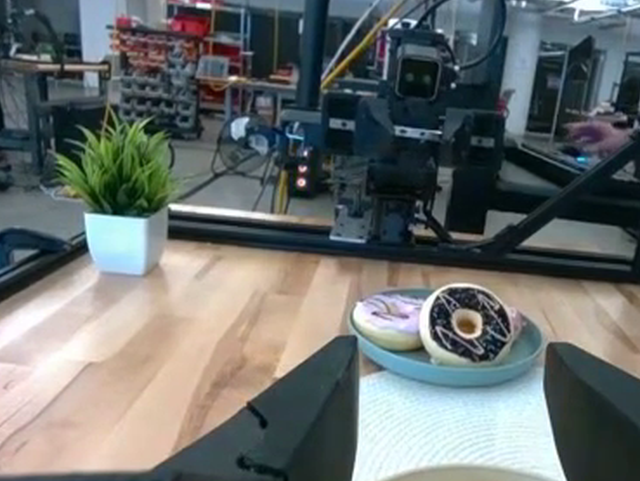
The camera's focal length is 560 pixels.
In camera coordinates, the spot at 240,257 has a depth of 0.73 m.
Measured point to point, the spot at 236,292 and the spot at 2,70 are 4.19 m apart.
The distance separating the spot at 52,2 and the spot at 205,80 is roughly 1.26 m.
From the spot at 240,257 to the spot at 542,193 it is 0.74 m.
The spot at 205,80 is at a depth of 4.49 m.
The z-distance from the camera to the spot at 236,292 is 0.63 m.
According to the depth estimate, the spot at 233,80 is 4.49 m from the camera.
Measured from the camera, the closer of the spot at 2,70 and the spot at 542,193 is the spot at 542,193.
